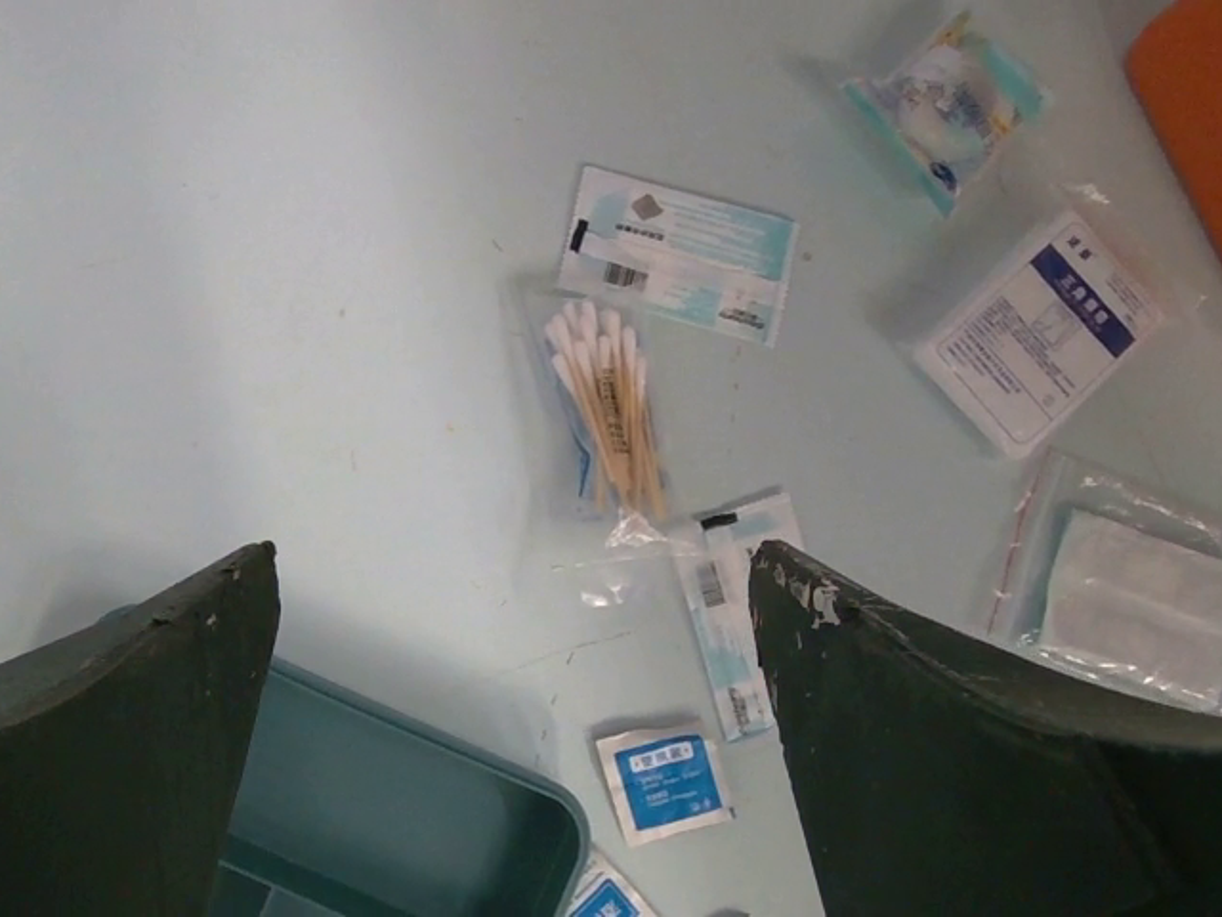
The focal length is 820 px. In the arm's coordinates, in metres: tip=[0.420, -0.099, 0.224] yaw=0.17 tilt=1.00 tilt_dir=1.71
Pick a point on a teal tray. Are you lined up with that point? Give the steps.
Teal tray: at (392, 826)
Going straight down, the gripper lands at: (495, 567)
Offset right in the image ≈ -0.044 m
Offset up in the image ≈ -0.108 m
Image right, in the arm's axes = (cos(yaw), sin(yaw)) = (cos(0.17), sin(0.17)) = (0.986, 0.169)
Image up, in the arm's axes = (-sin(yaw), cos(yaw)) = (-0.169, 0.986)
Move = offset right × image right + offset up × image up = -0.044 × (0.986, 0.169) + (-0.108) × (-0.169, 0.986) = (-0.025, -0.114) m
Goal = tip + move = (0.420, -0.099) + (-0.025, -0.114) = (0.395, -0.213) m
Distance to move = √((-0.025)² + (-0.114)²) = 0.117 m
Lined up (within 0.02 m)? 0.117 ≥ 0.02, so no
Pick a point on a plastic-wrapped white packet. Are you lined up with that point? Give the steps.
Plastic-wrapped white packet: at (663, 765)
Going straight down, the gripper lands at: (495, 567)
Offset right in the image ≈ 0.072 m
Offset up in the image ≈ -0.084 m
Image right, in the arm's axes = (cos(yaw), sin(yaw)) = (cos(0.17), sin(0.17)) = (0.986, 0.169)
Image up, in the arm's axes = (-sin(yaw), cos(yaw)) = (-0.169, 0.986)
Move = offset right × image right + offset up × image up = 0.072 × (0.986, 0.169) + (-0.084) × (-0.169, 0.986) = (0.085, -0.071) m
Goal = tip + move = (0.420, -0.099) + (0.085, -0.071) = (0.505, -0.170) m
Distance to move = √(0.085² + (-0.071)²) = 0.111 m
Lined up (within 0.02 m)? 0.111 ≥ 0.02, so no
